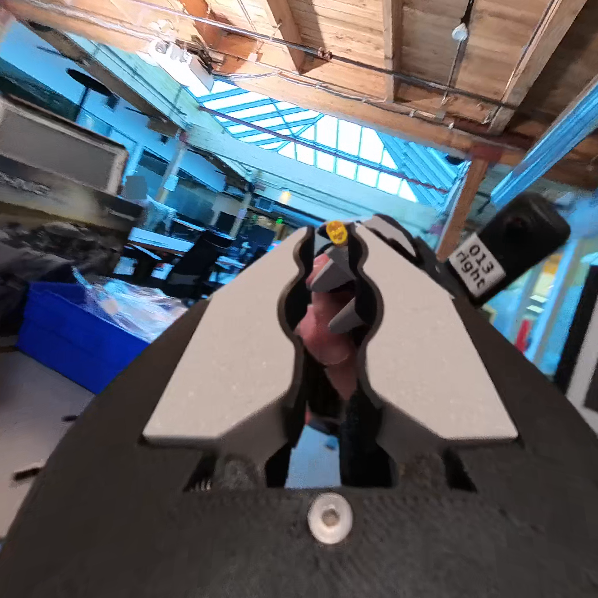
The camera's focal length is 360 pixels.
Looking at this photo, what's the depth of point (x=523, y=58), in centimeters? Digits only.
280.8
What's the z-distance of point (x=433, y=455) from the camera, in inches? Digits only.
2.4
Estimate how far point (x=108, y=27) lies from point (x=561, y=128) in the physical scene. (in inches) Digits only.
217.0
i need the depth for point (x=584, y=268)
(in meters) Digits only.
3.509
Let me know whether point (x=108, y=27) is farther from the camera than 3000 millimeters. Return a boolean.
True
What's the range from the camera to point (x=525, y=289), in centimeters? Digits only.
448.3
